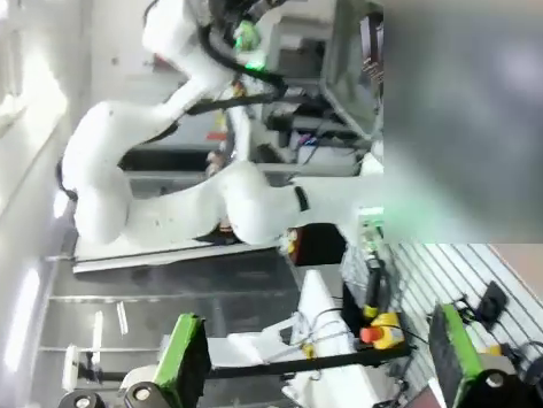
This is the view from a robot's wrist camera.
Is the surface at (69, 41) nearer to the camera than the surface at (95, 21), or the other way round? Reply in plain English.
Looks like the surface at (69, 41).
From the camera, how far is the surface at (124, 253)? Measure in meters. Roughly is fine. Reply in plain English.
Looks like 3.6 meters.
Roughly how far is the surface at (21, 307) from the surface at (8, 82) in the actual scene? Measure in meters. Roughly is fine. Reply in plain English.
About 1.8 meters, straight-line.
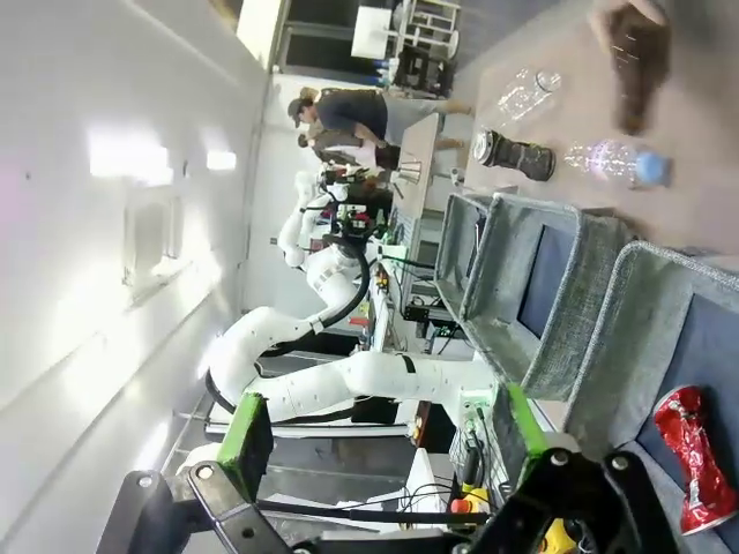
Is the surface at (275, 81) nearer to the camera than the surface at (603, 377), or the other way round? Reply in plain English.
Looks like the surface at (603, 377).
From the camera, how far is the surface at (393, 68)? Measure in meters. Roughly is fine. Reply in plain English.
Looks like 4.5 meters.
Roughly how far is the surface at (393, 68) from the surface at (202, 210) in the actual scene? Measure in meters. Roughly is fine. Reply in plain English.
About 2.7 meters, straight-line.
